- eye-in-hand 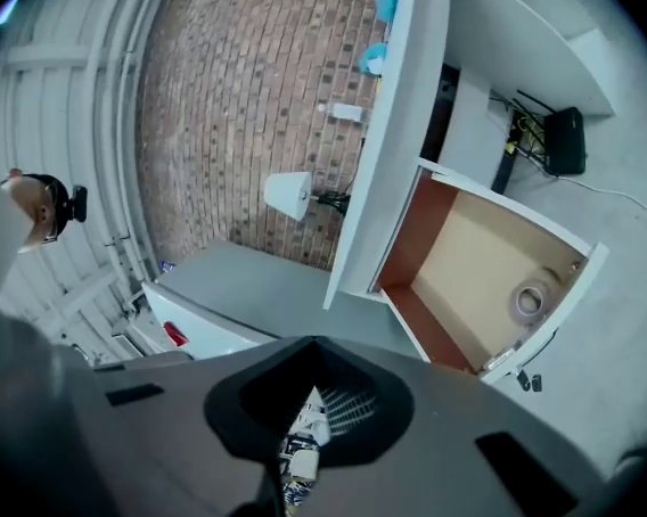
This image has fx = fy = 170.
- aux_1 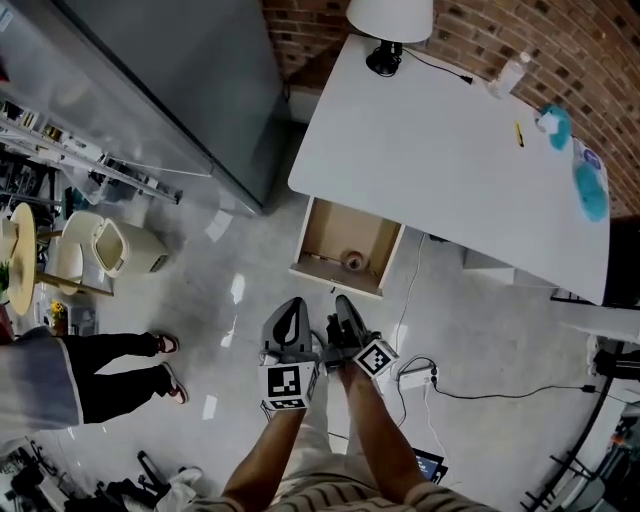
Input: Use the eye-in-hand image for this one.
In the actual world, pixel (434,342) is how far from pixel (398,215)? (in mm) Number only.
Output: 264
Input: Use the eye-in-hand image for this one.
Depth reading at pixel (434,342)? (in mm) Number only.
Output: 297
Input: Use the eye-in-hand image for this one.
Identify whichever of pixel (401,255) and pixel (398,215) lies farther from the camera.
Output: pixel (401,255)
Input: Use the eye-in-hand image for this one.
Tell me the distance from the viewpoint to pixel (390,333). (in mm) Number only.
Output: 679
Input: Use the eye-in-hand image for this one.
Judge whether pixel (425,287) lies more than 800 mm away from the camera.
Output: No.
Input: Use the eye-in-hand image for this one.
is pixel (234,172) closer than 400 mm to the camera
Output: No.
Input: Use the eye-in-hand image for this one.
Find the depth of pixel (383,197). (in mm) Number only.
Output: 292
